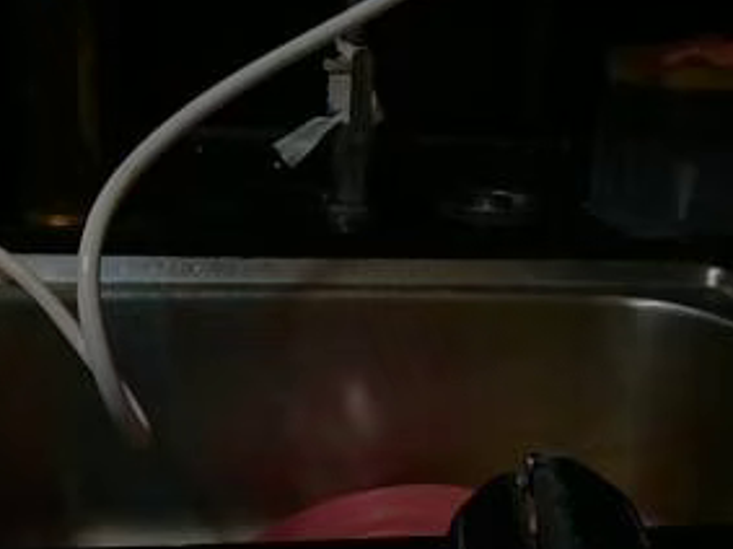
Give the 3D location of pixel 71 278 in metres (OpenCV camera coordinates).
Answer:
(-0.190, 0.004, 0.697)

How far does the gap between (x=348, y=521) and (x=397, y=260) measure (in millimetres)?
183

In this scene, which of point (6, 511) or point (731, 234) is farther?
point (731, 234)

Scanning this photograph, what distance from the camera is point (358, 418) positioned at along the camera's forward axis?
28.60 inches

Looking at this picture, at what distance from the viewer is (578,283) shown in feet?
2.405

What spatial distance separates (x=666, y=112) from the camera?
72.6 centimetres

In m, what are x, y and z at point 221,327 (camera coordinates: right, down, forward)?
(-0.095, 0.036, 0.700)

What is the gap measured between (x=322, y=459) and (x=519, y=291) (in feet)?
0.593

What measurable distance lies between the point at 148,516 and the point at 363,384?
17.3 cm

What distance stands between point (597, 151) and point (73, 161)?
1.221 ft

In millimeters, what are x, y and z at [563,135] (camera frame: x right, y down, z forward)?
(157, -109, 832)

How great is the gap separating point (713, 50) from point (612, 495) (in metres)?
0.677

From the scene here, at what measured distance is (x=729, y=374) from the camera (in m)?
0.663

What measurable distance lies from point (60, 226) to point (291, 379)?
18.7 cm

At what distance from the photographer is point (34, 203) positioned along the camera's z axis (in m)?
0.727

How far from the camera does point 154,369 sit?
2.296 feet

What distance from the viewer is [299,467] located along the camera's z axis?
73.3 centimetres

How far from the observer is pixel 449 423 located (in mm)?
734

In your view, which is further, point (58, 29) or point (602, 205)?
point (602, 205)

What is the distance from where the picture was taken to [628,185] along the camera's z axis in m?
0.762
